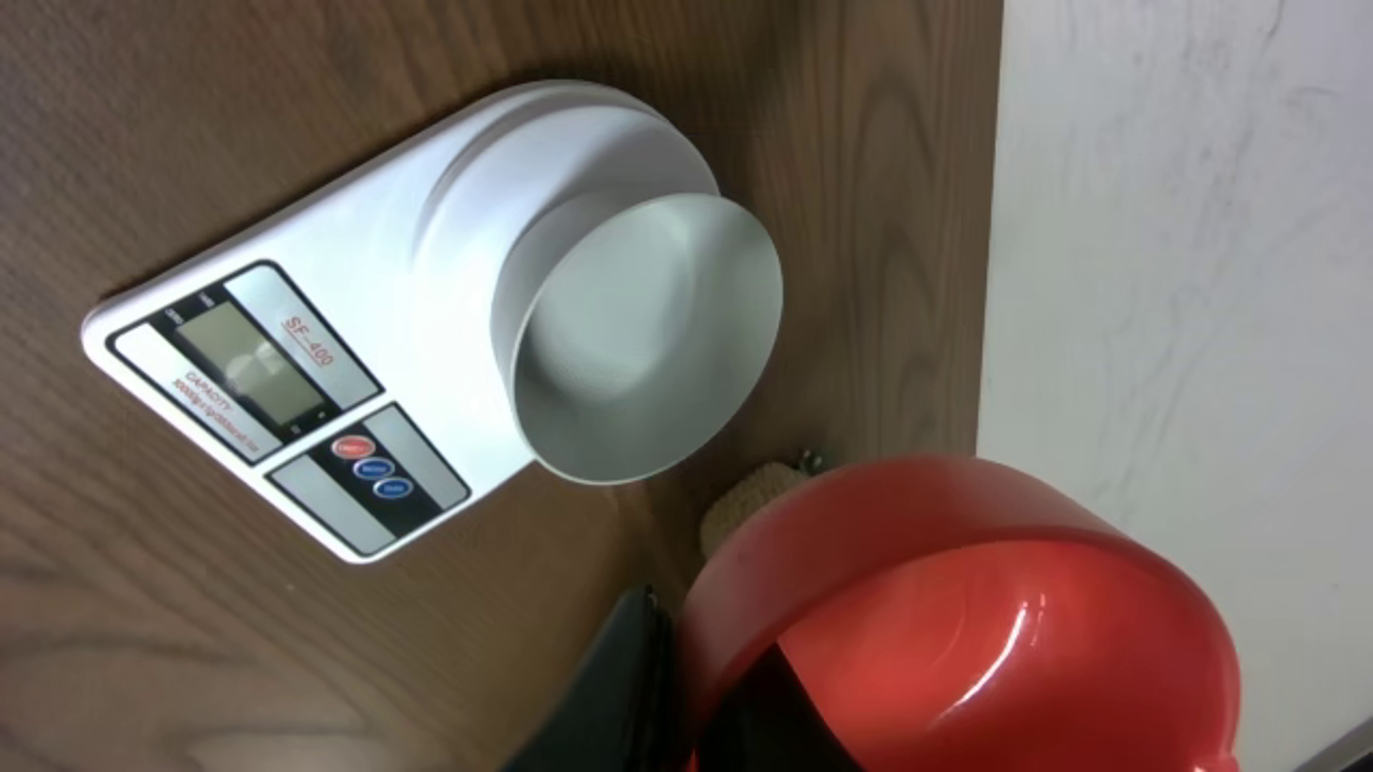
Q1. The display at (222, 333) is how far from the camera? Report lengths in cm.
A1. It's about 22.8cm away.

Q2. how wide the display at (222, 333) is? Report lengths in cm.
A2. Roughly 2.1cm.

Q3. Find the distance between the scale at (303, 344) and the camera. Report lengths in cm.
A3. 24.3cm from the camera.

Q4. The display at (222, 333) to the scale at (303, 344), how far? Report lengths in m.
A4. I get 0.024m.

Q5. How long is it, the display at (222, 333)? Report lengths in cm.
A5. Best guess, 4.9cm.

